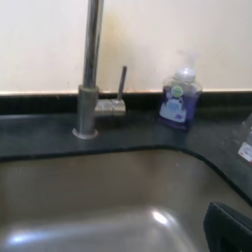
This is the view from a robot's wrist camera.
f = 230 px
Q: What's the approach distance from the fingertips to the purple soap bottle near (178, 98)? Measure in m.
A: 0.381
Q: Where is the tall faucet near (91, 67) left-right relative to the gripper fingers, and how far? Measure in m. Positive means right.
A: -0.010
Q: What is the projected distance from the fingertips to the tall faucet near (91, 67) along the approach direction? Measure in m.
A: 0.314
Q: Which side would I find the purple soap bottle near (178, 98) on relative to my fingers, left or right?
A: right
